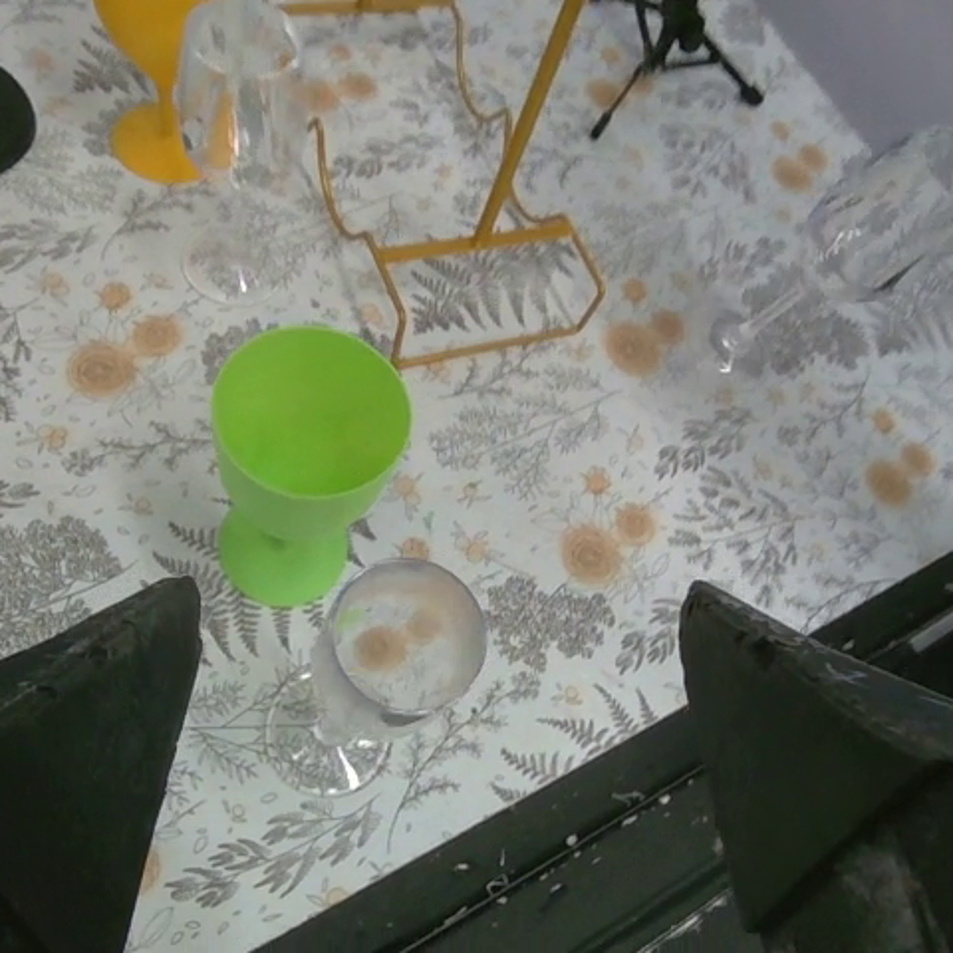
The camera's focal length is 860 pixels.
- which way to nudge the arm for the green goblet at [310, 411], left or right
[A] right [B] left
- B
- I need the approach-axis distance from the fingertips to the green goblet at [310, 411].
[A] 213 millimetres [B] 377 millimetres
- A
